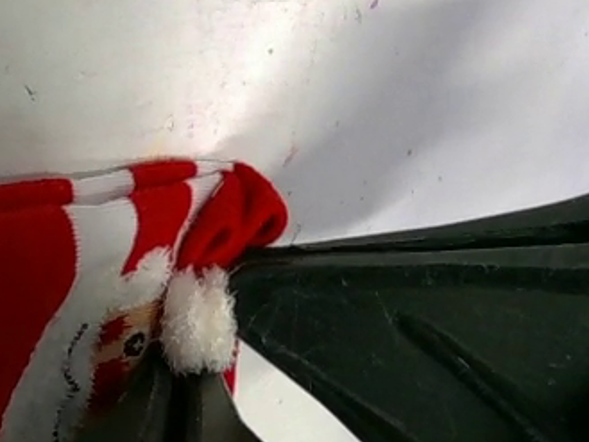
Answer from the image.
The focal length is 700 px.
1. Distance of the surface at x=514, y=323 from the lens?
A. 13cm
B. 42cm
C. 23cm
A
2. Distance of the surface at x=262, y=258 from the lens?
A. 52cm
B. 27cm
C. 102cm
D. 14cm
D
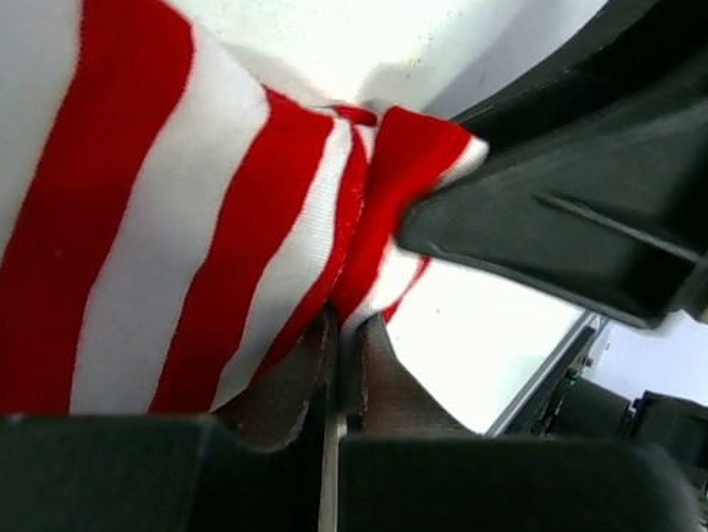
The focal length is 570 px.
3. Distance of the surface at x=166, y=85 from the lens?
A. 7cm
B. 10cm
B
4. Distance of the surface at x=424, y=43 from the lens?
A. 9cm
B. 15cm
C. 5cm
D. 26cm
B
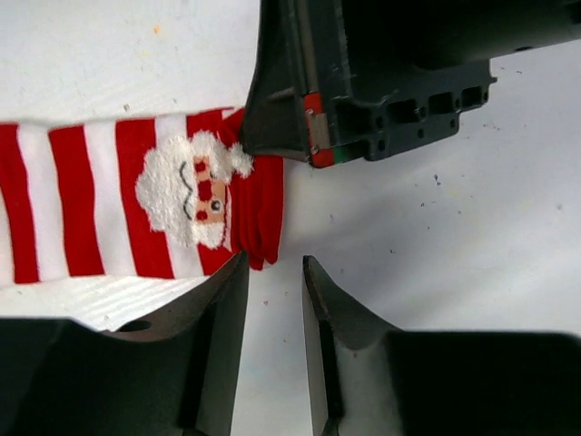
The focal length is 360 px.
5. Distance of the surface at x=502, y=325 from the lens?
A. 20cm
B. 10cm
A
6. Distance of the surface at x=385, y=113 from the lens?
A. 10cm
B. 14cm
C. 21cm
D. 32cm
A
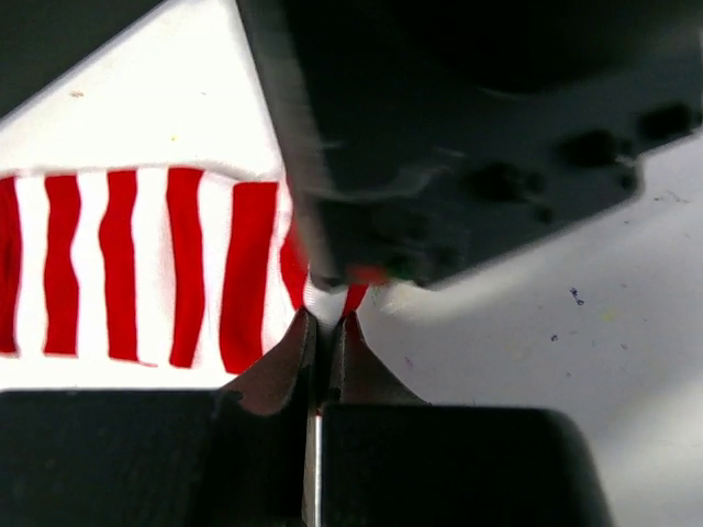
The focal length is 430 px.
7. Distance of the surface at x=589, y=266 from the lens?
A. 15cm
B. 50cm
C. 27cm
A
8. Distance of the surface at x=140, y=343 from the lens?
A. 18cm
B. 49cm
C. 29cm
A
